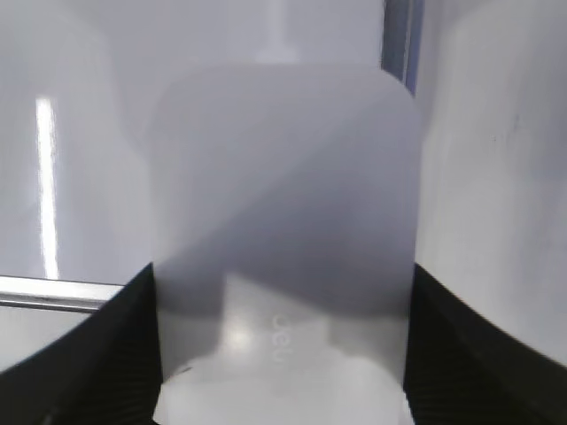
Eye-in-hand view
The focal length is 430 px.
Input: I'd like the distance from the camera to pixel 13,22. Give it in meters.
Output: Approx. 0.233 m
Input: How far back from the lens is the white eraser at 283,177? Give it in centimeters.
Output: Approx. 10.0 cm
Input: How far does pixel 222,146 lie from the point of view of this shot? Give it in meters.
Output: Approx. 0.099 m
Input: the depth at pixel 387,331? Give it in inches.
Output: Approx. 4.3 in
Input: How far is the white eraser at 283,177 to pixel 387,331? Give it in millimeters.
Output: Approx. 47 mm
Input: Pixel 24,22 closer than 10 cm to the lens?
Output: No
